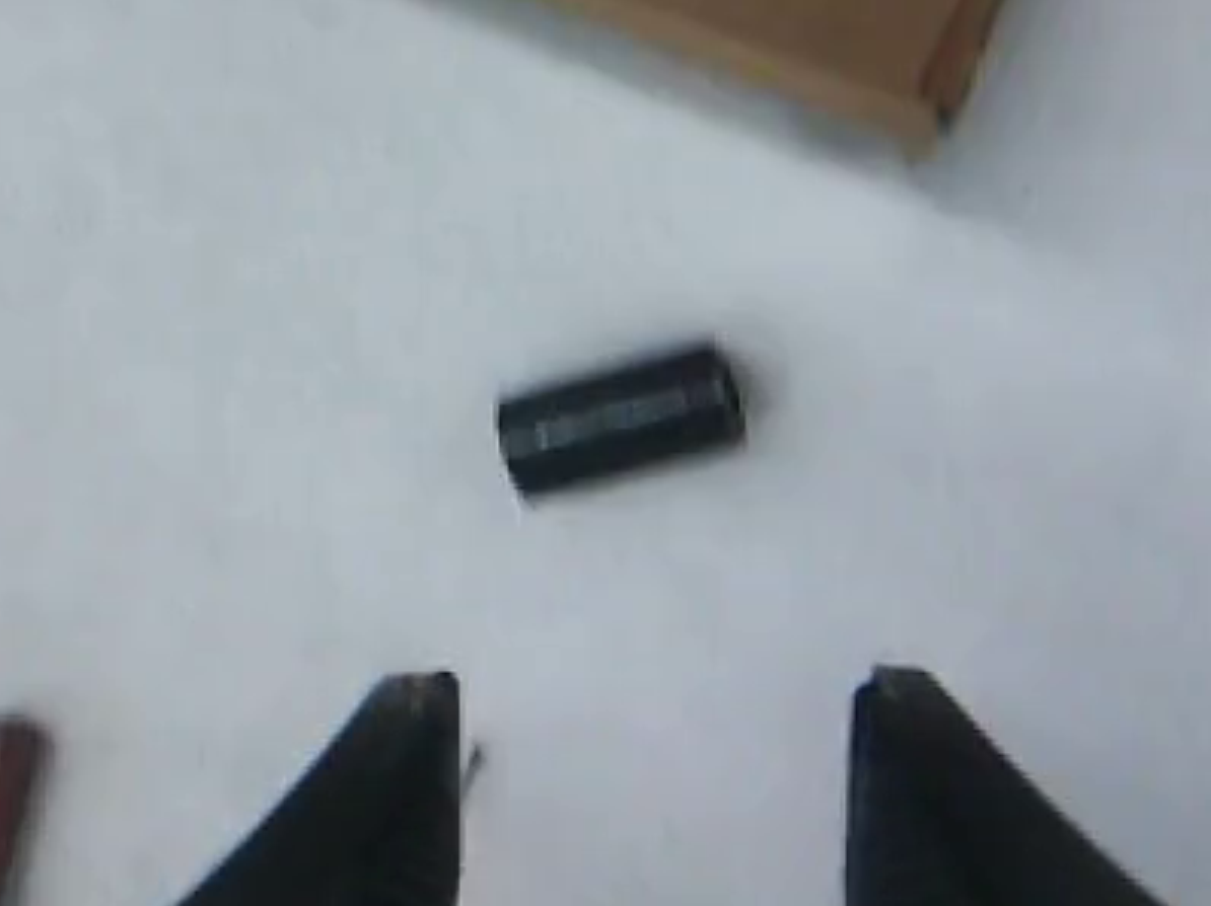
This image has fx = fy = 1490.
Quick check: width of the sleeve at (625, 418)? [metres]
0.017m
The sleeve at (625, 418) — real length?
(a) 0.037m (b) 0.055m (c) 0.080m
(a)
